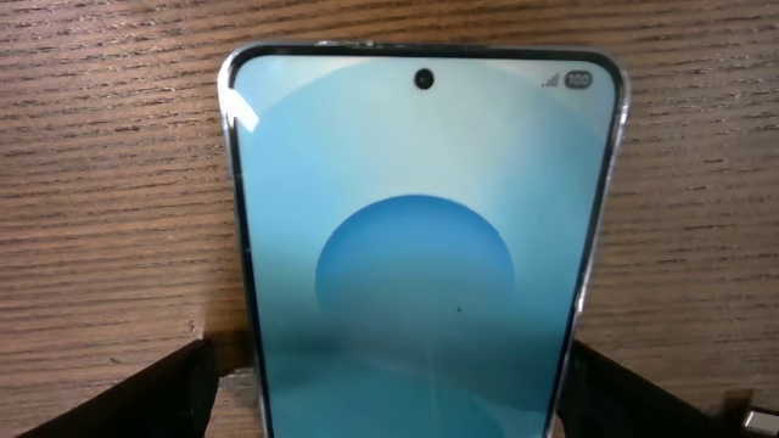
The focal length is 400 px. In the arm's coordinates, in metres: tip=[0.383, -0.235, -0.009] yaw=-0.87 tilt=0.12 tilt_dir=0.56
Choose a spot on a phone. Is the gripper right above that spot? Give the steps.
Phone: at (414, 231)
Where the gripper would land: (386, 359)
Offset right in the image ≈ 0.005 m
Offset up in the image ≈ 0.035 m
Image right, in the arm's axes = (cos(yaw), sin(yaw)) = (cos(-0.87), sin(-0.87)) = (0.645, -0.764)
Image up, in the arm's axes = (-sin(yaw), cos(yaw)) = (0.764, 0.645)
Move = offset right × image right + offset up × image up = 0.005 × (0.645, -0.764) + 0.035 × (0.764, 0.645) = (0.030, 0.019) m
Goal = tip + move = (0.383, -0.235) + (0.030, 0.019) = (0.413, -0.216) m
Distance to move = √(0.030² + 0.019²) = 0.036 m
Lined up (within 0.02 m)? 0.036 ≥ 0.02, so no
